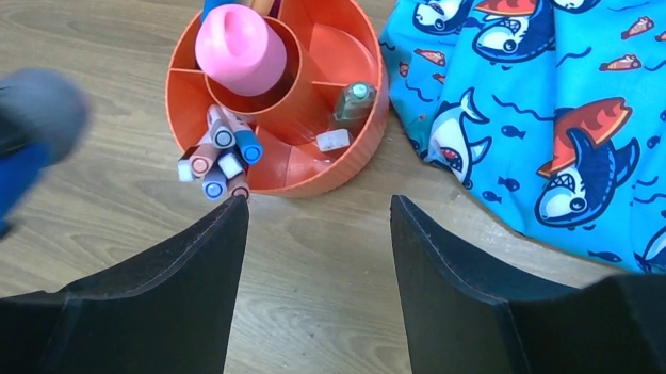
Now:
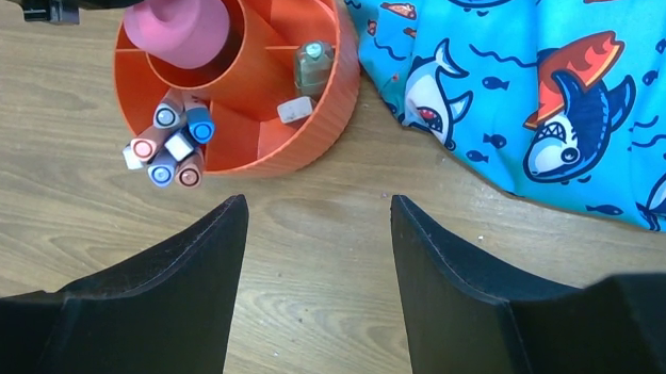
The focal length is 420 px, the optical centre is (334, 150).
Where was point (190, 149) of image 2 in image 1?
[240, 169]
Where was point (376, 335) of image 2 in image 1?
[384, 355]
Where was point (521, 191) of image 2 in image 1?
[530, 232]
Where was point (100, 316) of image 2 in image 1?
on the gripper
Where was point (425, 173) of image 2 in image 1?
[441, 207]
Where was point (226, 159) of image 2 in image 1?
[262, 178]
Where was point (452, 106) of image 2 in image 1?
[472, 148]
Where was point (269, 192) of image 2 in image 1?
[291, 211]
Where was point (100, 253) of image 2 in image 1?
[120, 254]
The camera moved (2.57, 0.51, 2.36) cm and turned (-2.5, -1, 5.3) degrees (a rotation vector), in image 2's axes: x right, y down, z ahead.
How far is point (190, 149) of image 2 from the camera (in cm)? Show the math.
Same point in image 1: (240, 169)
Lens distortion: small
With the camera's turn undone = (240, 169) rotated by (2.5, 1, -5.3) degrees = (249, 159)
Shift in x = 249 - 190 = 59 px
Pixels from centre = 249 - 334 = -85 px
Depth = (focal length * move right - pixels from centre * move ahead) / shift = (420 * 2.57 - (-85) * 2.36) / 59 = (1079.4 - (-200.6)) / 59 = 1280 / 59 = 21.7 cm
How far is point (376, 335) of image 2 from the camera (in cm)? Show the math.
Same point in image 1: (384, 355)
Lens distortion: small
With the camera's turn undone = (384, 355) rotated by (2.5, 1, -5.3) degrees = (408, 328)
Shift in x = 408 - 376 = 32 px
Pixels from centre = 408 - 334 = 74 px
Depth = (focal length * move right - pixels from centre * move ahead) / shift = (420 * 2.57 - 74 * 2.36) / 32 = (1079.4 - 174.64) / 32 = 904.76 / 32 = 28.3 cm
